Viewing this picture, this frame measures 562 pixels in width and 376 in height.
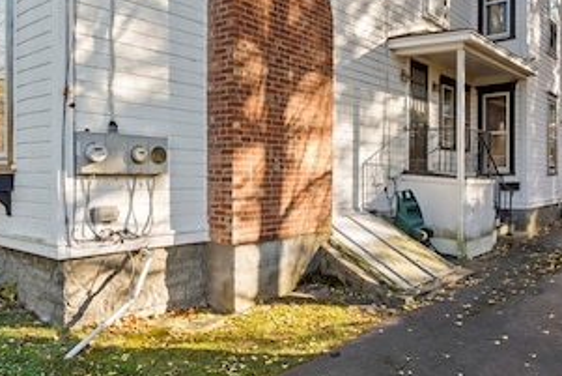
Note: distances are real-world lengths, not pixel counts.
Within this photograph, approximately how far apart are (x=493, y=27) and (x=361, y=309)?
9904 millimetres

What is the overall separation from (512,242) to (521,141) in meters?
2.89

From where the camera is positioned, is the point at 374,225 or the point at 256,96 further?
the point at 374,225

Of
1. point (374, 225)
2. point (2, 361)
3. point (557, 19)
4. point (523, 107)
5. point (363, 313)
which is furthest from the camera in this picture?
point (557, 19)

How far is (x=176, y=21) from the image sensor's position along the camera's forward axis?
6.39 m

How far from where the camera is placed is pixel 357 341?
522 cm

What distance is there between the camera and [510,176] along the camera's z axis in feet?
41.0

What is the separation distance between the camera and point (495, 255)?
9480 millimetres

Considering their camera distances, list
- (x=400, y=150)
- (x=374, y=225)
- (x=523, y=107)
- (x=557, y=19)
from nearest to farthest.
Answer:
(x=374, y=225)
(x=400, y=150)
(x=523, y=107)
(x=557, y=19)

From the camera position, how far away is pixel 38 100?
19.2 ft

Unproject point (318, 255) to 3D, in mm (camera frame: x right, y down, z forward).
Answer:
(574, 977, 7556)

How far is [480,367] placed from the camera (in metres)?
4.43

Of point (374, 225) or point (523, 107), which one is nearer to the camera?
point (374, 225)

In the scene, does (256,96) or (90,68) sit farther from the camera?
(256,96)

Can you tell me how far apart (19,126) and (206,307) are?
295cm

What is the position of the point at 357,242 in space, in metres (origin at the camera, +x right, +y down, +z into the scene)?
(1.18, 0.82, 7.80)

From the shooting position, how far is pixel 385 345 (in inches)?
199

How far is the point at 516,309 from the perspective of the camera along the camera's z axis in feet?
20.0

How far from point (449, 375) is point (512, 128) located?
9.89m

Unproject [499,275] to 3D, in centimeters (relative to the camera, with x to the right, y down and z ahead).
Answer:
(344, 138, 790)

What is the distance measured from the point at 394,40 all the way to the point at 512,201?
537 cm

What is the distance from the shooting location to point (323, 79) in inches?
310

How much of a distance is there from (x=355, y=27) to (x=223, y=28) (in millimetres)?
3376
